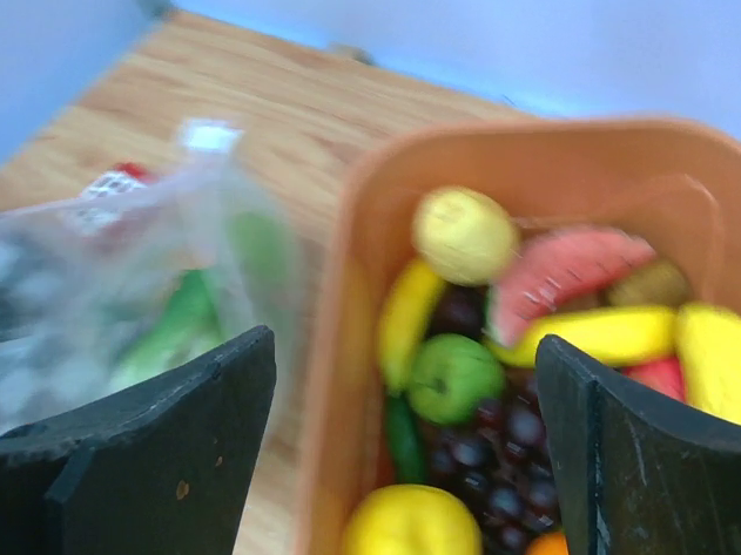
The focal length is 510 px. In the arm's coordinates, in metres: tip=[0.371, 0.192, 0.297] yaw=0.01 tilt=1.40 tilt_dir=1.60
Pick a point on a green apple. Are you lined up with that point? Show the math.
Green apple: pixel (451, 376)
Going straight down, the gripper lands at: (448, 460)
Error right in the image: about 0.003 m
Error up in the image: about 0.055 m
Image right, in the arm's axes = (cos(yaw), sin(yaw)) = (cos(0.01), sin(0.01)) = (1.000, 0.010)
Image up, in the arm's axes = (-sin(yaw), cos(yaw)) = (-0.010, 1.000)
Move = error right * image right + error up * image up = 0.003 * (1.000, 0.010) + 0.055 * (-0.010, 1.000) = (0.002, 0.055) m
Target = tip + move = (0.371, 0.192) + (0.002, 0.055) = (0.373, 0.247) m
Length of the move = sqrt(0.002^2 + 0.055^2) = 0.055 m
Lined up (within 0.02 m)? 0.055 >= 0.02, so no
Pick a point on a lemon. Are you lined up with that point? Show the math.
Lemon: pixel (411, 528)
Going straight down, the gripper lands at: (448, 460)
Error right in the image: about -0.018 m
Error up in the image: about -0.041 m
Image right, in the arm's axes = (cos(yaw), sin(yaw)) = (cos(0.01), sin(0.01)) = (1.000, 0.010)
Image up, in the arm's axes = (-sin(yaw), cos(yaw)) = (-0.010, 1.000)
Move = error right * image right + error up * image up = -0.018 * (1.000, 0.010) + (-0.041) * (-0.010, 1.000) = (-0.018, -0.041) m
Target = tip + move = (0.371, 0.192) + (-0.018, -0.041) = (0.353, 0.151) m
Length of the move = sqrt((-0.018)^2 + (-0.041)^2) = 0.045 m
Lined up (within 0.02 m)? 0.045 >= 0.02, so no
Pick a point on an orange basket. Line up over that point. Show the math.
Orange basket: pixel (336, 353)
Going straight down, the gripper lands at: (448, 460)
Error right in the image: about -0.060 m
Error up in the image: about 0.049 m
Image right, in the arm's axes = (cos(yaw), sin(yaw)) = (cos(0.01), sin(0.01)) = (1.000, 0.010)
Image up, in the arm's axes = (-sin(yaw), cos(yaw)) = (-0.010, 1.000)
Move = error right * image right + error up * image up = -0.060 * (1.000, 0.010) + 0.049 * (-0.010, 1.000) = (-0.060, 0.048) m
Target = tip + move = (0.371, 0.192) + (-0.060, 0.048) = (0.311, 0.240) m
Length of the move = sqrt((-0.060)^2 + 0.048^2) = 0.077 m
Lined up before the move (within 0.02 m)? 0.077 >= 0.02, so no
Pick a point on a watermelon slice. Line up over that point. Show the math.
Watermelon slice: pixel (559, 277)
Going straight down, the gripper lands at: (448, 460)
Error right in the image: about 0.087 m
Error up in the image: about 0.136 m
Image right, in the arm's axes = (cos(yaw), sin(yaw)) = (cos(0.01), sin(0.01)) = (1.000, 0.010)
Image up, in the arm's axes = (-sin(yaw), cos(yaw)) = (-0.010, 1.000)
Move = error right * image right + error up * image up = 0.087 * (1.000, 0.010) + 0.136 * (-0.010, 1.000) = (0.086, 0.137) m
Target = tip + move = (0.371, 0.192) + (0.086, 0.137) = (0.457, 0.329) m
Length of the move = sqrt(0.086^2 + 0.137^2) = 0.162 m
Lined up before the move (within 0.02 m)? 0.162 >= 0.02, so no
